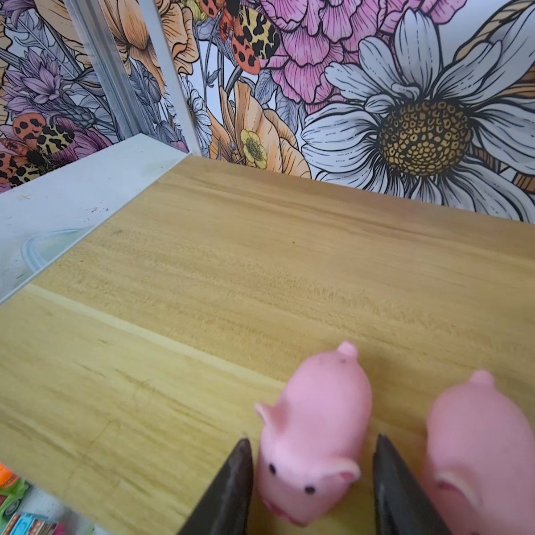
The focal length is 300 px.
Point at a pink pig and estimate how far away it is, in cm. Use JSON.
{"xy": [319, 469], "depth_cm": 7.5}
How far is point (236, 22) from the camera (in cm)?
39.0
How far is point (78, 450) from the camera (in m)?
0.11
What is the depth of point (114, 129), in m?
0.66
